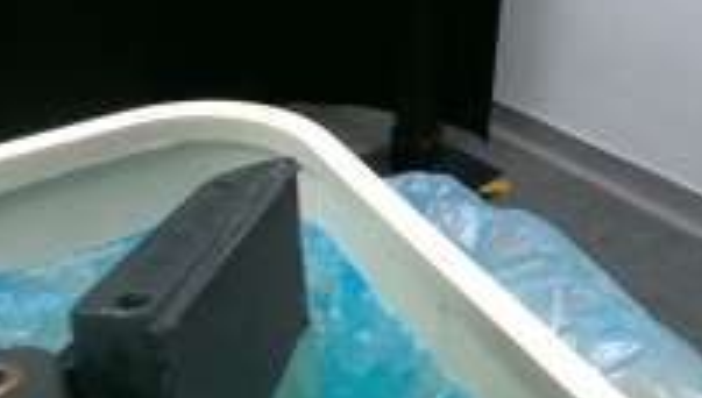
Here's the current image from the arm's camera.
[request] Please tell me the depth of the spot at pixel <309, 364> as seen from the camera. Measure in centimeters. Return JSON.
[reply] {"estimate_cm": 19.0}
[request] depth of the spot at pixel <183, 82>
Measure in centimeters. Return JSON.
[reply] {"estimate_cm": 154.1}
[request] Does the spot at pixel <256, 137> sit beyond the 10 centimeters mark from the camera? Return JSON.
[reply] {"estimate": true}
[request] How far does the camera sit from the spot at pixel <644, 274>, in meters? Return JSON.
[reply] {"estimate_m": 1.501}
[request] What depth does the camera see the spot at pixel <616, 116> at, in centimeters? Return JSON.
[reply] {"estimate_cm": 170.8}
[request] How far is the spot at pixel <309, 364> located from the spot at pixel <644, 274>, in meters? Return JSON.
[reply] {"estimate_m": 1.453}
